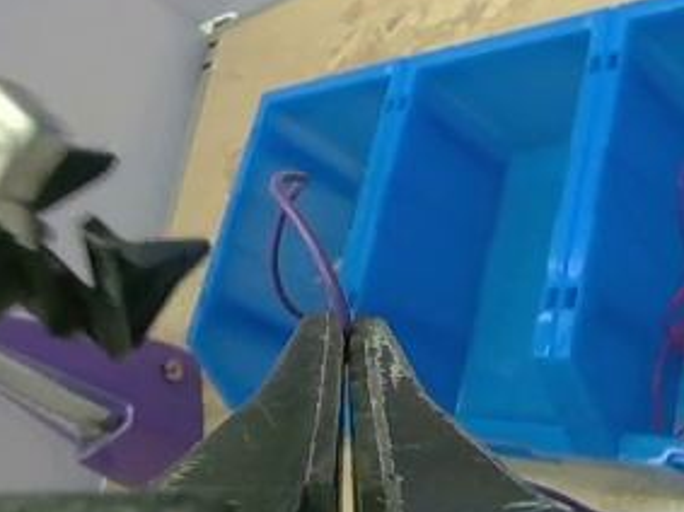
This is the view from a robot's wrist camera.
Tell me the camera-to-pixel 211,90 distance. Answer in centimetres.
102.7 cm
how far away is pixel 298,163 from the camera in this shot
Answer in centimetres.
74.0 cm
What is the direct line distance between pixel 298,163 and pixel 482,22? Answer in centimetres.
18.8 cm
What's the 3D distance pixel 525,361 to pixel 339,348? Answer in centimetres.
49.3 cm
